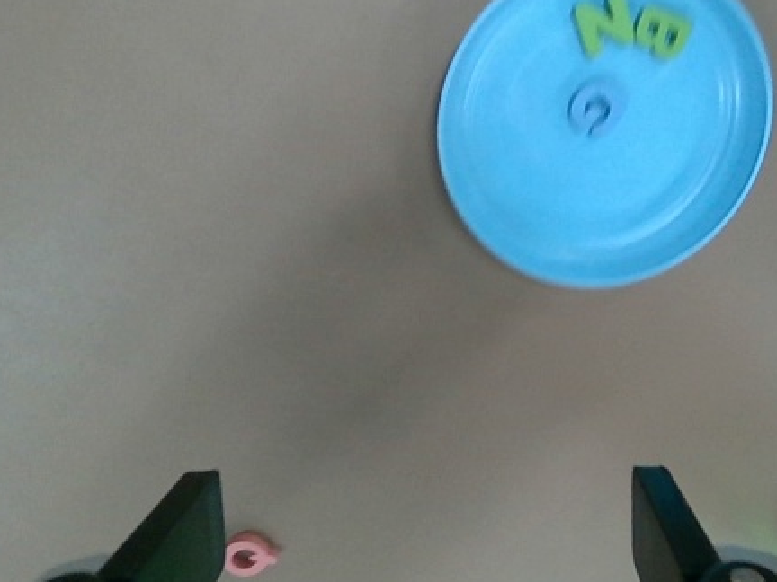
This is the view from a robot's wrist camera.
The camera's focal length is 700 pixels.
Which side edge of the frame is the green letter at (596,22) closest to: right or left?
right

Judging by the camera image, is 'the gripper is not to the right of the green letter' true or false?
true

